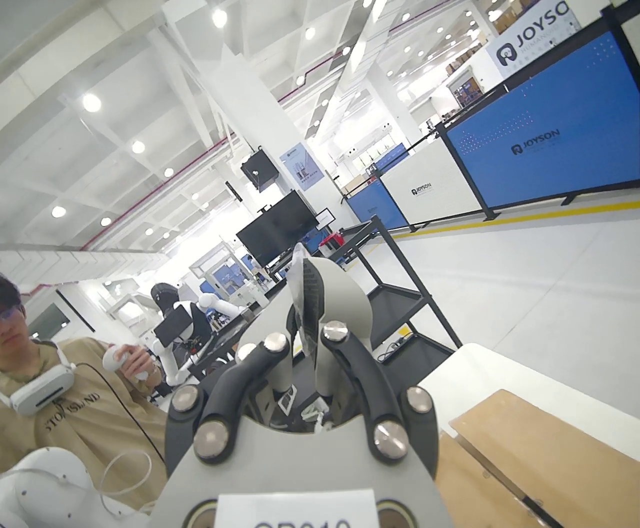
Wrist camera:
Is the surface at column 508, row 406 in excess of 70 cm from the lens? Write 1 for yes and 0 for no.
0
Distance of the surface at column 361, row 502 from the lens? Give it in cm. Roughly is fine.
5 cm
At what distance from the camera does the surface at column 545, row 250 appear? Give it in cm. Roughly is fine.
163 cm
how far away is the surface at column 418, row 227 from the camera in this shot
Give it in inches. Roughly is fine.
144 in
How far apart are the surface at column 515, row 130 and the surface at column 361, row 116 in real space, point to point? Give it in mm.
4315 mm
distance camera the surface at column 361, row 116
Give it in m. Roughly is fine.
5.43 m
